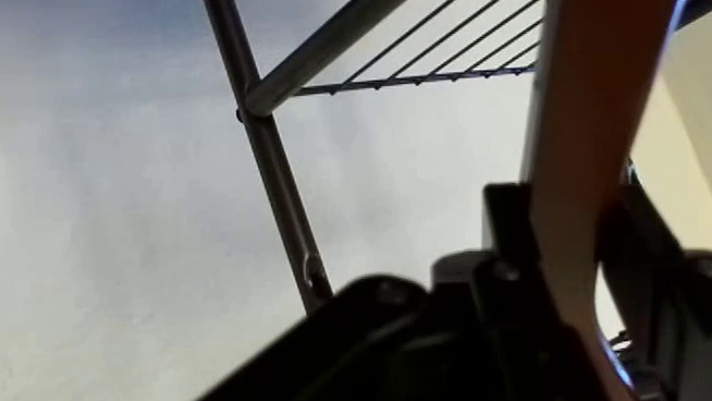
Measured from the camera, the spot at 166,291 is 0.71m away.
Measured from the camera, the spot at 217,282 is 0.74m away.
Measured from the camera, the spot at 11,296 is 0.63m away.
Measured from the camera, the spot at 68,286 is 0.66m away.
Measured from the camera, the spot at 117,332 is 0.67m away.
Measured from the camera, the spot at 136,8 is 0.74m away.
